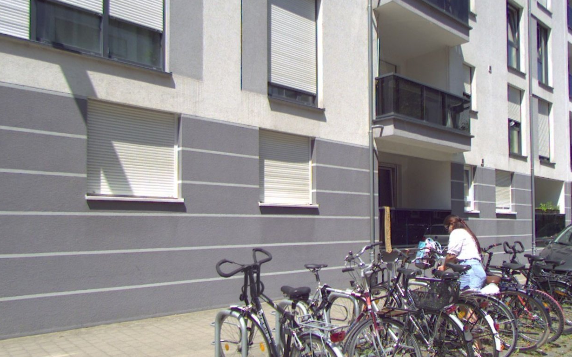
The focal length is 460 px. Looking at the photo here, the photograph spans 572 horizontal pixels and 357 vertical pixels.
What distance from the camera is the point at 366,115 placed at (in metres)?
10.3

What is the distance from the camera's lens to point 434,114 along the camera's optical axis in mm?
13088

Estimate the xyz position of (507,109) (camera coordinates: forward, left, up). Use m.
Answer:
(14.96, -7.13, 2.12)

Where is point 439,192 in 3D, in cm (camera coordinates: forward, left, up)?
(1278, -427, -39)

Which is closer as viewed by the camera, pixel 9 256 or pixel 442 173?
pixel 9 256

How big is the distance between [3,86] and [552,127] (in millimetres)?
18242

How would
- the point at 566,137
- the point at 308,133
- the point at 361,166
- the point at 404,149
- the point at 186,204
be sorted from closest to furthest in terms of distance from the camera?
the point at 186,204, the point at 308,133, the point at 361,166, the point at 404,149, the point at 566,137

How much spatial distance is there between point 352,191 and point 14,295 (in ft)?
21.2

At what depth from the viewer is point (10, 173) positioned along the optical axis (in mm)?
5690

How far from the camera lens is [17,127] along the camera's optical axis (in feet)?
19.1

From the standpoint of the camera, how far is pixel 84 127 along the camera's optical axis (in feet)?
20.7

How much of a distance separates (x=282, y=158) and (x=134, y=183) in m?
2.94

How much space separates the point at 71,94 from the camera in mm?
6252

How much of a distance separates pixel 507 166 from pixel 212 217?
11.1 metres

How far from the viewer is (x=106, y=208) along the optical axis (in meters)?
6.41

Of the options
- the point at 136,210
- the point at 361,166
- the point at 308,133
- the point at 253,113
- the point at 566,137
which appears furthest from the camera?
the point at 566,137

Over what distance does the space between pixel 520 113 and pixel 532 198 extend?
2.84 m

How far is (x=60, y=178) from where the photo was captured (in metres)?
6.07

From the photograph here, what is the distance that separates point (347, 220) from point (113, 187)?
4.85 meters

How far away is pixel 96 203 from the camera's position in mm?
6319

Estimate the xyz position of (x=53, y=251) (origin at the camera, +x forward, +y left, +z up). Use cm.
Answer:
(592, 299, -91)

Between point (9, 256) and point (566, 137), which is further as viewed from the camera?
point (566, 137)

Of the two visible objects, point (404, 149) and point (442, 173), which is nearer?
point (404, 149)
